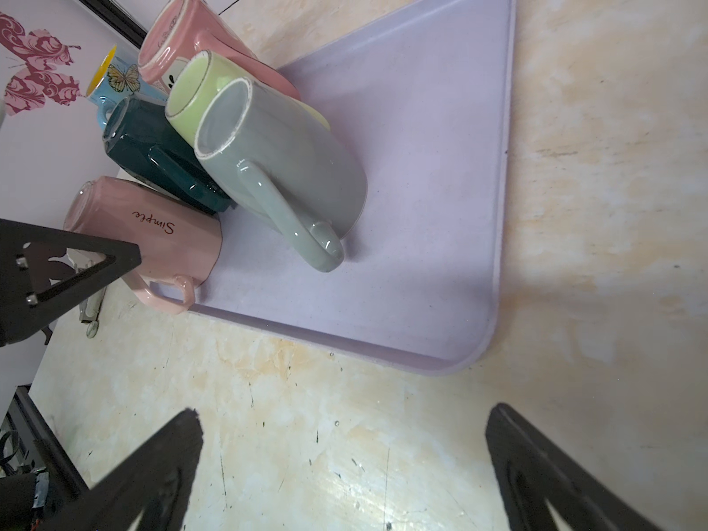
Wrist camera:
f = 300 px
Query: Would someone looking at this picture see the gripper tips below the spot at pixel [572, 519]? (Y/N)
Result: N.
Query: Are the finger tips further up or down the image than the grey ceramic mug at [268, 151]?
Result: The finger tips are further down in the image.
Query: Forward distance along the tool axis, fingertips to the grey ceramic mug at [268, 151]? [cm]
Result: About 11.2 centimetres.
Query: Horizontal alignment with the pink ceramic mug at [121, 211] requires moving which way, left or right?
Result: Left.
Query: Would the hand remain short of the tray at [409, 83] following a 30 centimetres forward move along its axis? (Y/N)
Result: N
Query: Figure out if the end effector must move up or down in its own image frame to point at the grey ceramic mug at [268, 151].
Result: Up, in its own frame.
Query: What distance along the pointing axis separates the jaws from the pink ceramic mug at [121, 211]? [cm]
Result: Something like 17.8 centimetres.
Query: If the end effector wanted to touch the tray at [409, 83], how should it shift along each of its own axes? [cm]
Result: Move the gripper 5.1 centimetres right, 9.6 centimetres up and 21.4 centimetres forward.
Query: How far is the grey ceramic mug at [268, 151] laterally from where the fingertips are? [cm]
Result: Roughly 4.5 centimetres left.
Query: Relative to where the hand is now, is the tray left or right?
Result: Right, that's it.
